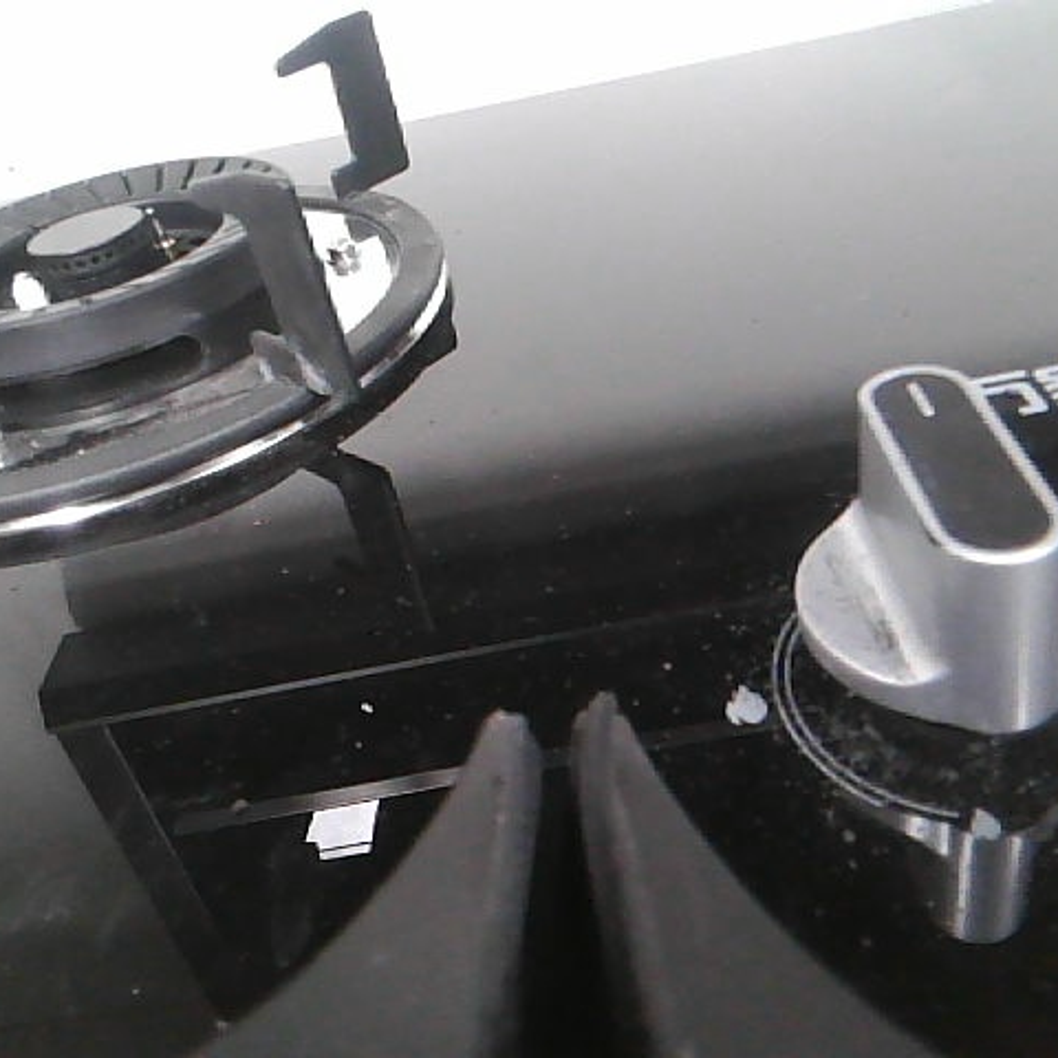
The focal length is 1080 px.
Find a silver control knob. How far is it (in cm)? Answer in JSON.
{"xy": [957, 600], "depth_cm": 12.7}
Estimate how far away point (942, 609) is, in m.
0.130
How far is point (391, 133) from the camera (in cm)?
35.8
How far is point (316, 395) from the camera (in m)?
0.264
